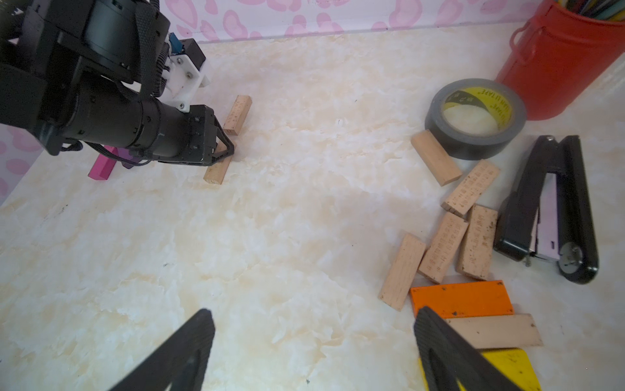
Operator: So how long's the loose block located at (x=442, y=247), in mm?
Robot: 77 millimeters
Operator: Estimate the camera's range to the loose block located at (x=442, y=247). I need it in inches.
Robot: 9.7 inches
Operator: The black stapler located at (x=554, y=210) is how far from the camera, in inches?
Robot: 9.0 inches
